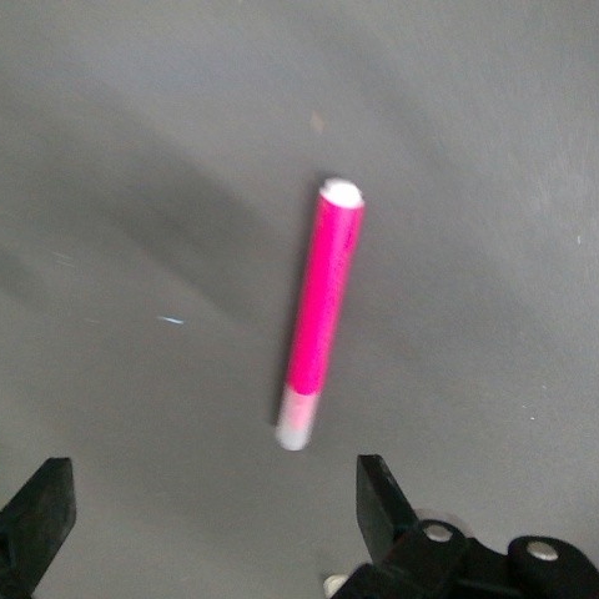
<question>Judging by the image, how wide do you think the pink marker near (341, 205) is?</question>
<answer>I'd put it at 0.017 meters.</answer>
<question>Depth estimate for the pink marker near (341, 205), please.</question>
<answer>Its depth is about 0.187 meters.</answer>
